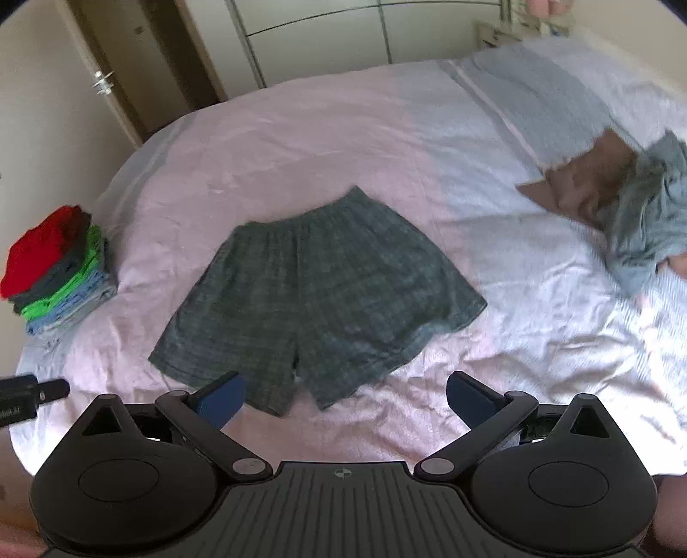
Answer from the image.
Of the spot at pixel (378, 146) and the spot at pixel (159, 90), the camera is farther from the spot at pixel (159, 90).
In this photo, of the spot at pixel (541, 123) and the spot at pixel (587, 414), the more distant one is the spot at pixel (541, 123).
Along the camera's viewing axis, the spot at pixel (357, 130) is 754 mm out.
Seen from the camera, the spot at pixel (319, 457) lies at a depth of 348 mm.
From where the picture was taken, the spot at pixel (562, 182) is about 511 mm away.
